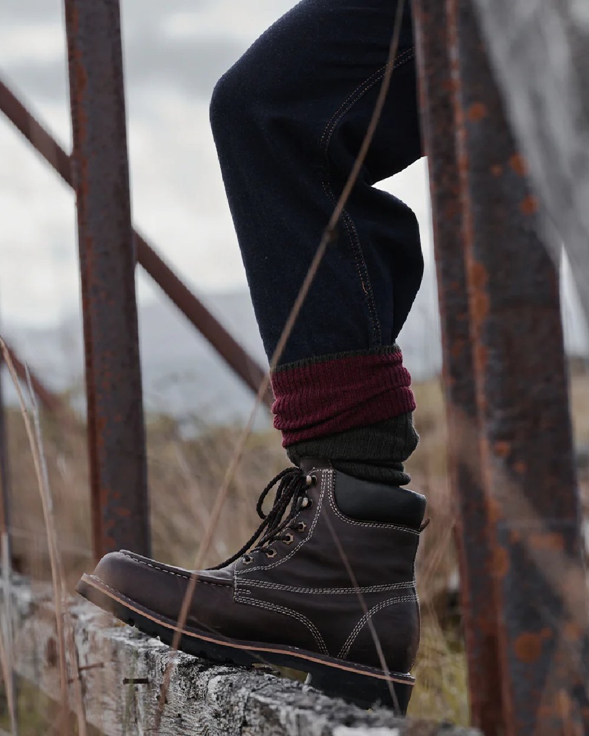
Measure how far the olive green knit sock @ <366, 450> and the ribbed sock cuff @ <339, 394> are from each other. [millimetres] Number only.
56
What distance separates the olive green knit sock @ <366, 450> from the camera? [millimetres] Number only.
1196
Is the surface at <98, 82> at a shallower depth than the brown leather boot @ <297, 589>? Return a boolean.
False
